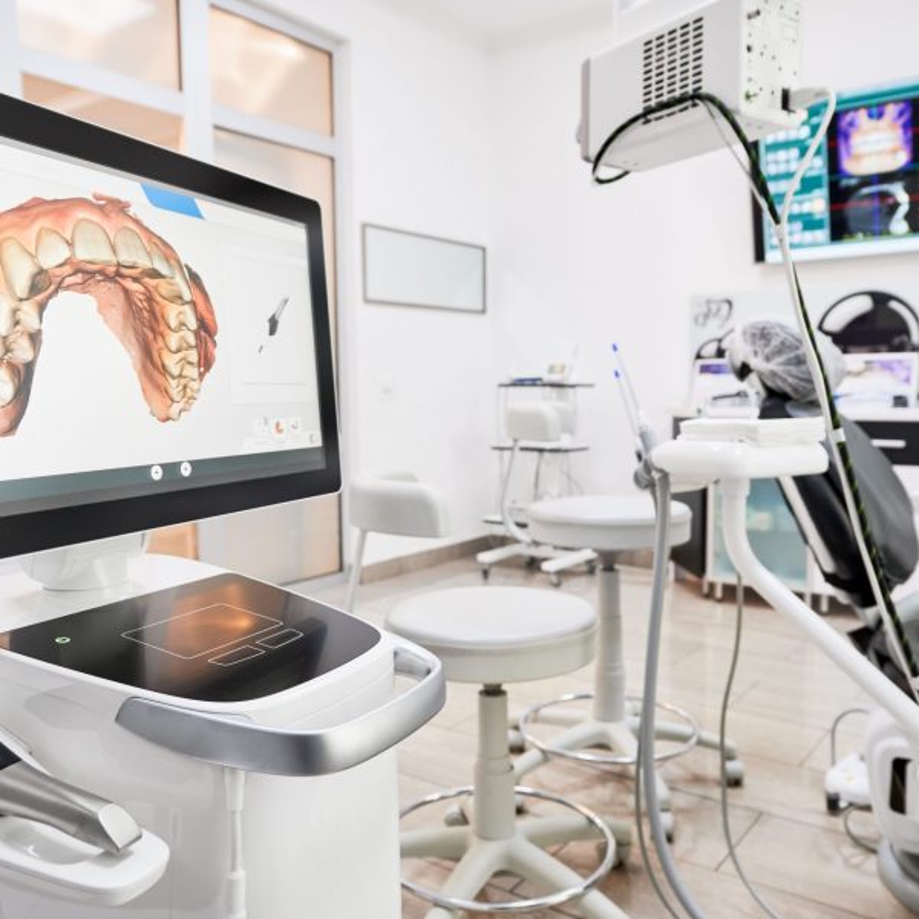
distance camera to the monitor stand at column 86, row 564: 1.63 m.
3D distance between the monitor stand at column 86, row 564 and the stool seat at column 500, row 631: 0.77 m.
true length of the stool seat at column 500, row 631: 0.33 m.
